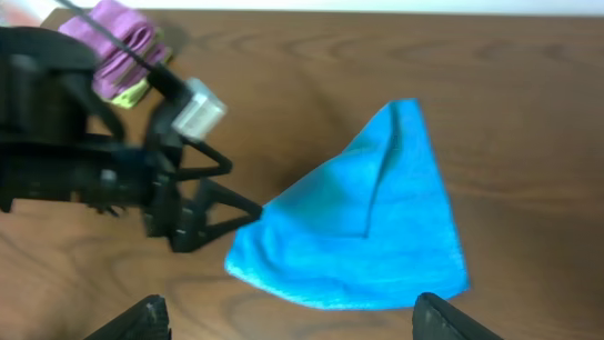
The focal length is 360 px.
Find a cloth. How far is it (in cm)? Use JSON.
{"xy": [349, 247], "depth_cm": 46.2}
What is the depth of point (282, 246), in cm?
48.1
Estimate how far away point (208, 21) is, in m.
0.766
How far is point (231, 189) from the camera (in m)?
0.550
